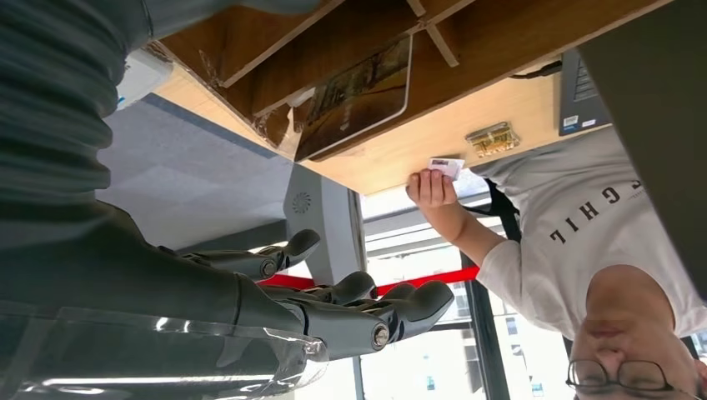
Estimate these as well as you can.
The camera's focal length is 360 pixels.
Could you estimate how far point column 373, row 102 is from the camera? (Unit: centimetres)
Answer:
13.3
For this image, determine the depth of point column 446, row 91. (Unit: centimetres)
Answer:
15.7
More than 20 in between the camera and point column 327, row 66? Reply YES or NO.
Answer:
NO
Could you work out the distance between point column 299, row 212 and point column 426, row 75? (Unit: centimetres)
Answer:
126.4
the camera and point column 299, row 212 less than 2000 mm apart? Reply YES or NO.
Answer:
YES
